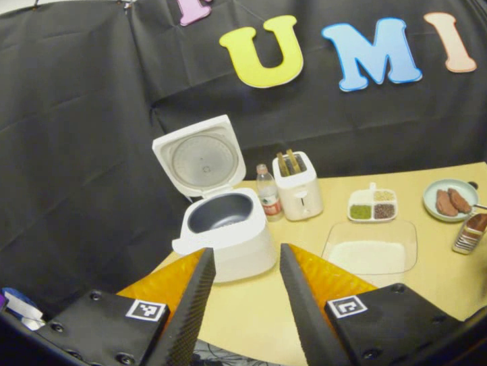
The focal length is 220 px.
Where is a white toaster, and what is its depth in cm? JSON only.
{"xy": [297, 187], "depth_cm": 67.5}
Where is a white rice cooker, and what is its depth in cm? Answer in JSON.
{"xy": [230, 237], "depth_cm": 48.0}
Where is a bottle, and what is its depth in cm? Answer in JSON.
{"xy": [269, 193], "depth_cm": 74.3}
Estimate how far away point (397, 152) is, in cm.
82.2
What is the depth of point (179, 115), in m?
1.217
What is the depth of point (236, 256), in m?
0.474
